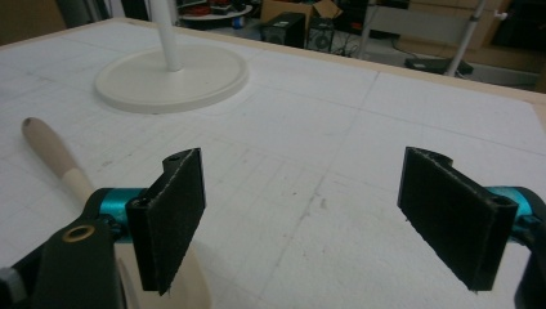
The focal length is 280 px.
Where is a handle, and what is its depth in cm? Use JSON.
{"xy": [44, 140], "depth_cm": 26.6}
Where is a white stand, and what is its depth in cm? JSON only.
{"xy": [180, 79], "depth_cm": 37.5}
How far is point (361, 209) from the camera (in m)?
0.220
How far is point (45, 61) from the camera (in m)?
0.449
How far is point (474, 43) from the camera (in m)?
2.027
